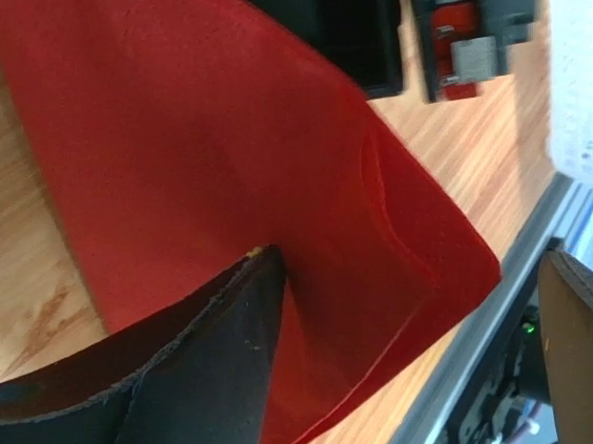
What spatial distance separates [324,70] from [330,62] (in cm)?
1.6

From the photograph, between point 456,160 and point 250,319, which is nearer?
point 250,319

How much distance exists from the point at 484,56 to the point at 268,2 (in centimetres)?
4.7

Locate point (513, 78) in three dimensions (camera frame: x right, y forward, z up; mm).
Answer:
(133, 399, 88)

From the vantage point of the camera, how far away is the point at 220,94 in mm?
134

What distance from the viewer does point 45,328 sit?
0.184 m

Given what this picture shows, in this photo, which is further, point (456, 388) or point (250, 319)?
point (456, 388)

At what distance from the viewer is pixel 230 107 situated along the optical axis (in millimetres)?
135

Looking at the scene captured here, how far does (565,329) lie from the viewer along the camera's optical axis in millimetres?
117

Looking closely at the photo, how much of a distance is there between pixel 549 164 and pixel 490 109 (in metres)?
0.144

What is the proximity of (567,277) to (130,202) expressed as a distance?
9.6 cm

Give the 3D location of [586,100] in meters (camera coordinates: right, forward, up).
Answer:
(0.190, 0.420, 0.080)

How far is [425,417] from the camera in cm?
40.1

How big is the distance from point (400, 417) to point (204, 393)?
295mm

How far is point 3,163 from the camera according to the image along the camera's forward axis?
0.540 ft

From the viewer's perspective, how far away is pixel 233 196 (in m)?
0.147

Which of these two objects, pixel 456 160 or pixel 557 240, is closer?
pixel 456 160

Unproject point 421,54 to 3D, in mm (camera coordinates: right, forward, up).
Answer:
(23, 123, 31)

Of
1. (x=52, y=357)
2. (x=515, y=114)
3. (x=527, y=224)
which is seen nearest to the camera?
(x=52, y=357)

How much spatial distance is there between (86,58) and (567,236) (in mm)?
515

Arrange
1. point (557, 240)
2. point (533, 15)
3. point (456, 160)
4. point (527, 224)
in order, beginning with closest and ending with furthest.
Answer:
point (533, 15) < point (456, 160) < point (527, 224) < point (557, 240)

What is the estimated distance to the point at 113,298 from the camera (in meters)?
0.185

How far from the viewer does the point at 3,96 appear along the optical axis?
0.161 meters
